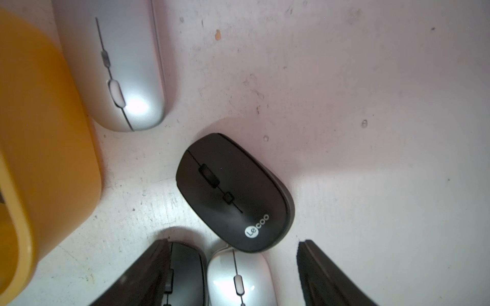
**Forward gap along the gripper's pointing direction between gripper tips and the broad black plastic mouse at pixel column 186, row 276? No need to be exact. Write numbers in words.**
Two centimetres

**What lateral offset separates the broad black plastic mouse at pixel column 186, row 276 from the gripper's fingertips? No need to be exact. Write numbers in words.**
Four centimetres to the left

